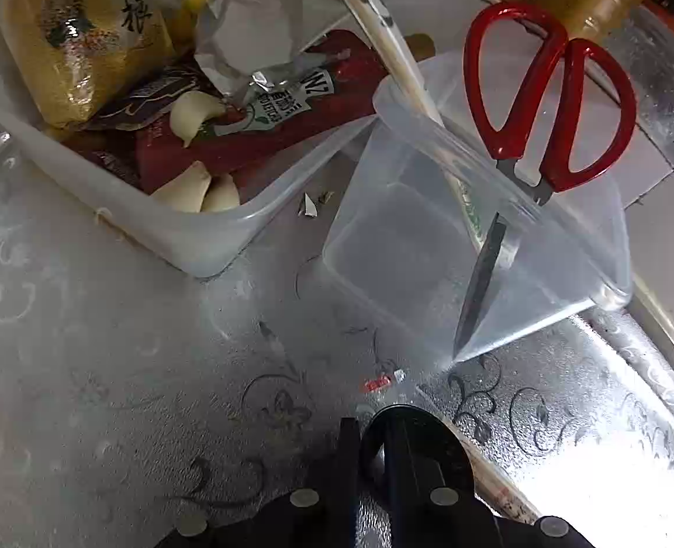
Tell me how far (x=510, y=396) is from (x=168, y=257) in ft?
0.554

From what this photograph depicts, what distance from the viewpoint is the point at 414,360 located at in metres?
0.149

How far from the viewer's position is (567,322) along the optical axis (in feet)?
0.651

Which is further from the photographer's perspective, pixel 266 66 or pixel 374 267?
pixel 374 267

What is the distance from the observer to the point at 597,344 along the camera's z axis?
200 millimetres

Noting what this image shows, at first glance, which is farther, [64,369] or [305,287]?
[305,287]

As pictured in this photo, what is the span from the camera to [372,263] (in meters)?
0.142

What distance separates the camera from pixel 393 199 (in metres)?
0.114

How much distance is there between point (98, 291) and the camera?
0.122 meters

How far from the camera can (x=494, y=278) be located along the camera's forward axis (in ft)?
0.375

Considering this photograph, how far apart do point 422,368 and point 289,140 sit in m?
0.109

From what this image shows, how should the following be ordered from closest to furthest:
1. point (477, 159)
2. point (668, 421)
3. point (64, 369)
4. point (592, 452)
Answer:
point (477, 159)
point (64, 369)
point (592, 452)
point (668, 421)

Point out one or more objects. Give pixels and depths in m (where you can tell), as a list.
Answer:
- clear tub (590, 297)
- black spoon (457, 453): 0.107 m

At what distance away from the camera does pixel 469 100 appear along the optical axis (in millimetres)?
129

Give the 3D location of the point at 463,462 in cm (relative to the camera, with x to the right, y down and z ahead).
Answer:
(4.4, 6.4, 10.5)

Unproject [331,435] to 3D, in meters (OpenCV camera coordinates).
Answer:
(-0.003, 0.059, 0.123)

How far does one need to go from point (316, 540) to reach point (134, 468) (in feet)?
0.249

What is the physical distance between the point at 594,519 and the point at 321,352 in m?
0.190
